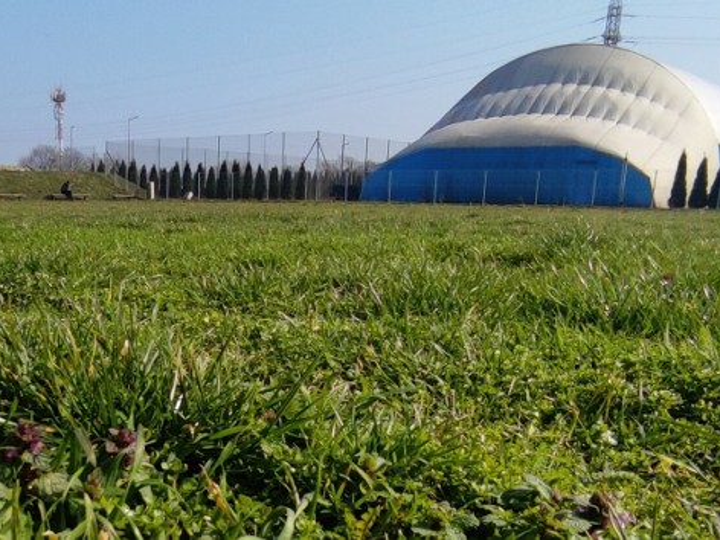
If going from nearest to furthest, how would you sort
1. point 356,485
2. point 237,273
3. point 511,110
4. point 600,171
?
point 356,485
point 237,273
point 600,171
point 511,110

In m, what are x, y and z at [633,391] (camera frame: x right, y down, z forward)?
(0.76, 0.34, 1.82)

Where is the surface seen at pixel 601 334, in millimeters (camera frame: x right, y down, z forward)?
(851, 229, 2318)

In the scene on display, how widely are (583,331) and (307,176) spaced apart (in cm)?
4205

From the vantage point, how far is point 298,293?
119 inches

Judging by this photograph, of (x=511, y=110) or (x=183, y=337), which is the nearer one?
(x=183, y=337)

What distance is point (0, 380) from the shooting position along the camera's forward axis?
1.38m

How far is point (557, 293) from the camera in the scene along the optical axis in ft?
9.16

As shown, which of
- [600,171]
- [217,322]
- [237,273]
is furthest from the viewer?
[600,171]

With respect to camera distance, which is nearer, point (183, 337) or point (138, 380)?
point (138, 380)

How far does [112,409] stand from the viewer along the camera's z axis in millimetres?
1271

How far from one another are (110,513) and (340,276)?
7.56 ft

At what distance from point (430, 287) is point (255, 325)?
84cm

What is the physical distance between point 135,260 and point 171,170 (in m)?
44.0

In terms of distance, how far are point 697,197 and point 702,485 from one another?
39896 mm

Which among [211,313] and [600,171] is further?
[600,171]

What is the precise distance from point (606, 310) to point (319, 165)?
45385 mm

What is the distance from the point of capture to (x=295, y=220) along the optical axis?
31.8 ft

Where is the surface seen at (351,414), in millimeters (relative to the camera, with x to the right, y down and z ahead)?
(-21, 337, 1490)

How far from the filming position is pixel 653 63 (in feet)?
153

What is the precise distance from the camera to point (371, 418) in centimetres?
146

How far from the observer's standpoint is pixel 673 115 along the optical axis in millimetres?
42411

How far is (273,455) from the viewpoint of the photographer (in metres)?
1.26
